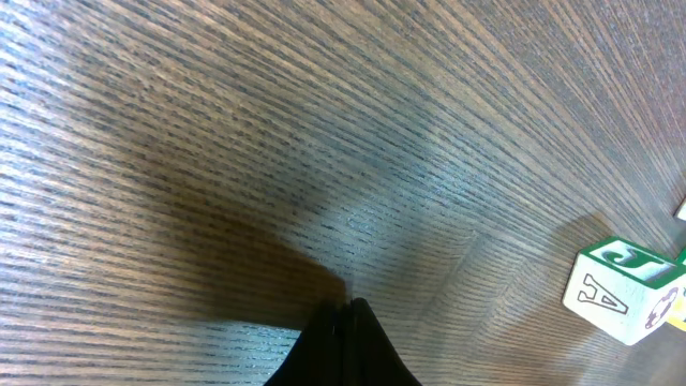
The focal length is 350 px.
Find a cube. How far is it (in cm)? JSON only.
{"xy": [625, 279], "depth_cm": 14.0}
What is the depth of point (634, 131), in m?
0.138
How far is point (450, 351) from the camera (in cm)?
13.8
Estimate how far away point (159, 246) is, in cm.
6.9
